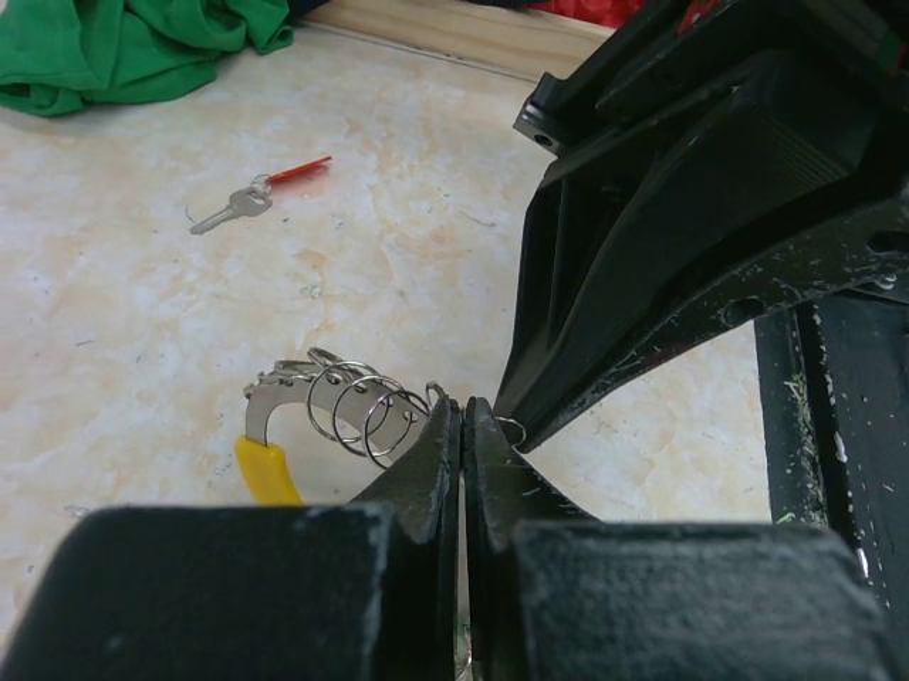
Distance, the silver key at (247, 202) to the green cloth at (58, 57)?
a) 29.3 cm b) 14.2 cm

b

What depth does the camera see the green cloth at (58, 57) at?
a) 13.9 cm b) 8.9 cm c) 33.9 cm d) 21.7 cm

c

